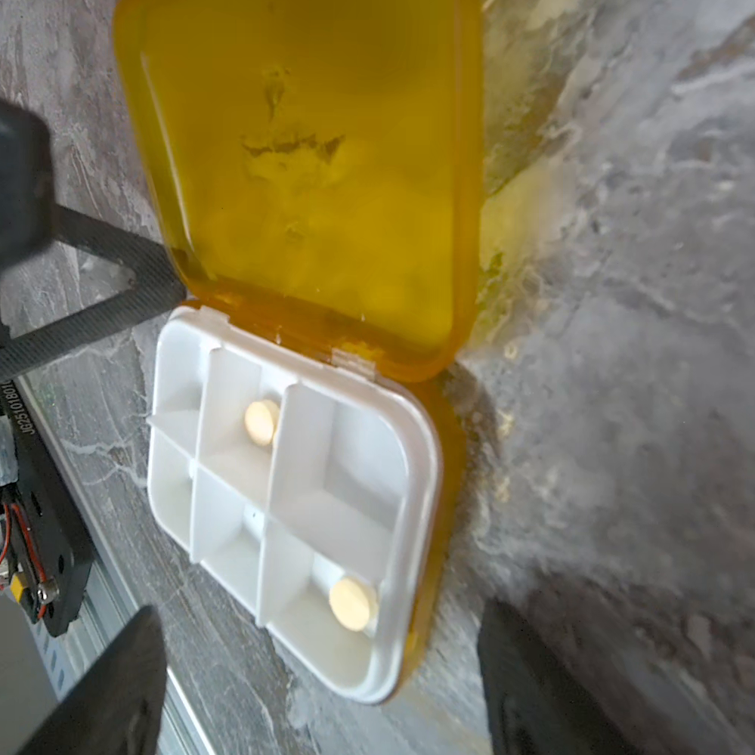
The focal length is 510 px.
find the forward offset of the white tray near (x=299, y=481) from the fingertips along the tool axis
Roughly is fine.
3 centimeters
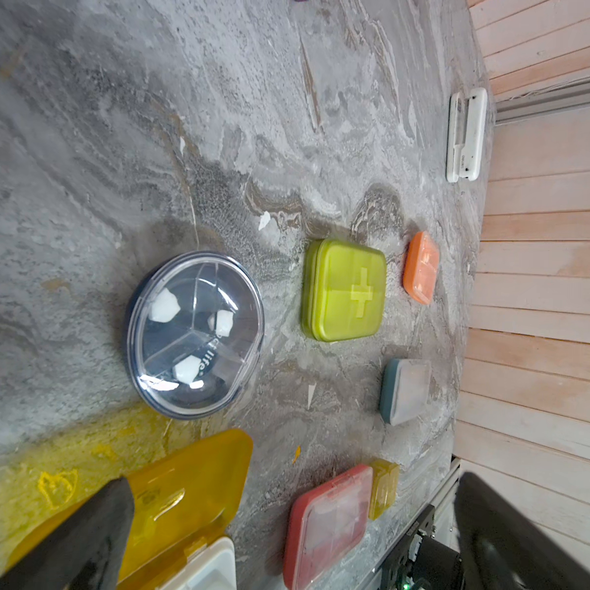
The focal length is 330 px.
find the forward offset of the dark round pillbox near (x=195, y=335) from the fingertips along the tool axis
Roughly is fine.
7 centimeters
